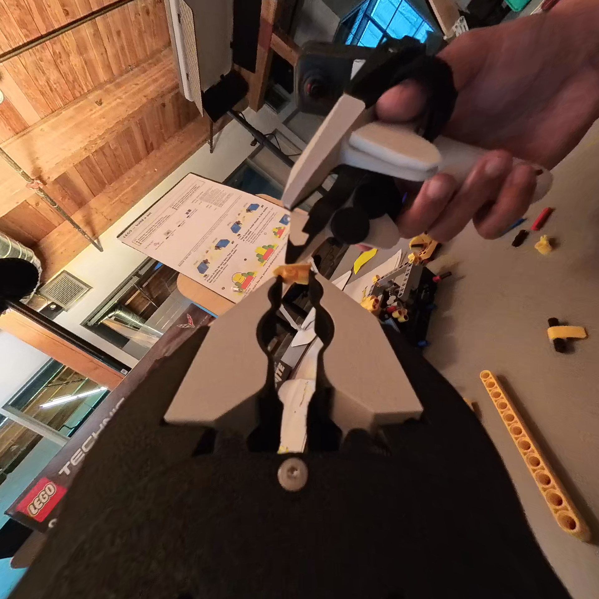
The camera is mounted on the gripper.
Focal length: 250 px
Check whether the distance from the camera to the long yellow beam near (531, 454) exceeds 10 centimetres. -> yes
Could you figure out which of the point at (258, 121) and the point at (519, 269) is farther away? Use a full sentence. -> When the point at (258, 121) and the point at (519, 269) are compared by camera distance, the farther is the point at (258, 121).
Please compute the straight-line distance between the point at (6, 540) and the long yellow beam near (531, 454). Use a full sentence. -> The actual distance between the point at (6, 540) and the long yellow beam near (531, 454) is close to 209.2 centimetres.
